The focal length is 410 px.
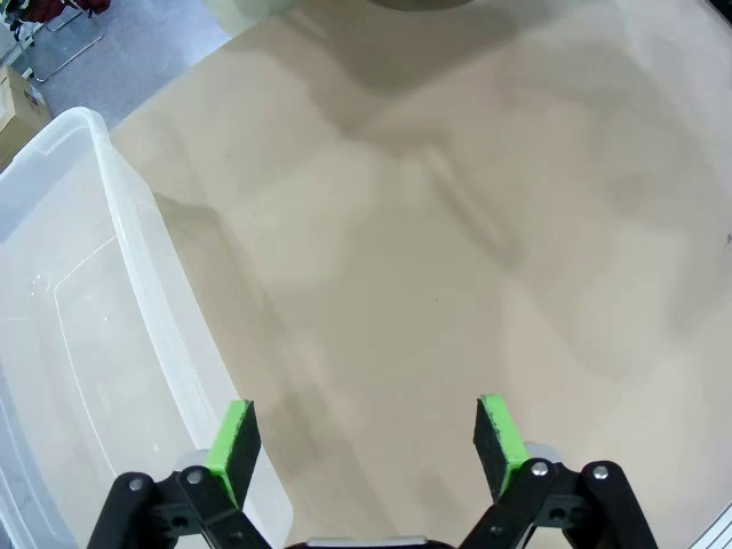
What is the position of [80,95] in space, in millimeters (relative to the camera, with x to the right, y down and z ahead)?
(-1317, -851, 1443)

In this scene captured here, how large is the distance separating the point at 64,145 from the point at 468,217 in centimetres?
28.9

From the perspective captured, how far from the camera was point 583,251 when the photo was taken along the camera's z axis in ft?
0.840

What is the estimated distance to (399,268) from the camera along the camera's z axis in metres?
0.268

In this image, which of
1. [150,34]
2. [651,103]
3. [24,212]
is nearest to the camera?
[24,212]

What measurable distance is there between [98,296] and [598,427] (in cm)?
39.0

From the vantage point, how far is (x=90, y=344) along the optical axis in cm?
28.6

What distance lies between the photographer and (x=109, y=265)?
296 millimetres

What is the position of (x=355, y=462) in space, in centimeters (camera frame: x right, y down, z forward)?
(-0.7, 11.8, 24.9)

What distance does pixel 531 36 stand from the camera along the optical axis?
0.290 m

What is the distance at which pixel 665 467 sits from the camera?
22.1 centimetres

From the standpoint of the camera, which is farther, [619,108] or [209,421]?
[619,108]

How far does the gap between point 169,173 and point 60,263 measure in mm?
139

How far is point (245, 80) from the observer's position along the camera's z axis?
0.313 meters

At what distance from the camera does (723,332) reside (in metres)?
0.231

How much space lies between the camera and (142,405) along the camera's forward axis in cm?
27.2

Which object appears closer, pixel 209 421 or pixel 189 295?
pixel 209 421

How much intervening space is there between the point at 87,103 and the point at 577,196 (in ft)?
6.400

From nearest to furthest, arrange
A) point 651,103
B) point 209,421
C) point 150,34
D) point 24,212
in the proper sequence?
point 209,421 → point 24,212 → point 651,103 → point 150,34

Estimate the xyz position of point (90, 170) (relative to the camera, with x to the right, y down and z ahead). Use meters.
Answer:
(-0.258, -0.102, 0.317)

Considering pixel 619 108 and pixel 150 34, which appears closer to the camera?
pixel 619 108

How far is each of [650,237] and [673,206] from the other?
3.8 centimetres

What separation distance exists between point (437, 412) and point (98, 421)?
0.266 metres
